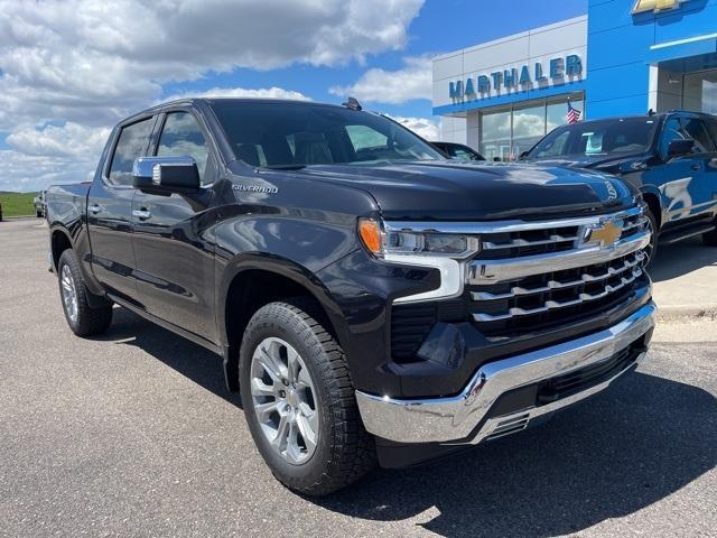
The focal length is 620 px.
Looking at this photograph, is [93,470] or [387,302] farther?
[93,470]

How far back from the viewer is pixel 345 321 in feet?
7.92

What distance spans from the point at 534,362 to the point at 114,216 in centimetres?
333

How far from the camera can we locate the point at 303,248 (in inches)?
104

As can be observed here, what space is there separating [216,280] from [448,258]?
55.9 inches

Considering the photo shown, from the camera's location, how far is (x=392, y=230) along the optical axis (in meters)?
2.35

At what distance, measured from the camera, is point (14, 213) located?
36.4 meters

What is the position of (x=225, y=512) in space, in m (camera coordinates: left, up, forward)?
(0.59, -1.08, 2.74)

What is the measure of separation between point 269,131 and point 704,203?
6.54 m

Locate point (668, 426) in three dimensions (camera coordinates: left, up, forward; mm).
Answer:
(-1741, -885, 3471)

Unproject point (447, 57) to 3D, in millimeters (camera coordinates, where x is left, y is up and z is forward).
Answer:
(-3775, 8950, 26172)

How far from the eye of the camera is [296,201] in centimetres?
278

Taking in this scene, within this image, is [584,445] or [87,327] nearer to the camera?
[584,445]

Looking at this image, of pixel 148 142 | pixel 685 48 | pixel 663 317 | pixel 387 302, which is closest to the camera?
pixel 387 302

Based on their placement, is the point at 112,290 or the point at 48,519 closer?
the point at 48,519

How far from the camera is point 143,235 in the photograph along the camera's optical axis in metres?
4.02

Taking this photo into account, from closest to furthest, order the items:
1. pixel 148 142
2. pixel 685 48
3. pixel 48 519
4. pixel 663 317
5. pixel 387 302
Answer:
pixel 387 302 < pixel 48 519 < pixel 148 142 < pixel 663 317 < pixel 685 48

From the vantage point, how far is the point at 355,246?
95.7 inches

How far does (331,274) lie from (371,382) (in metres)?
0.46

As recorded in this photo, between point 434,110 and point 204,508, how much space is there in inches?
1026

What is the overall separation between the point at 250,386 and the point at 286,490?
1.71 feet

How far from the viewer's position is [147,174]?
3350mm

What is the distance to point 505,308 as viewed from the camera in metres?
2.42
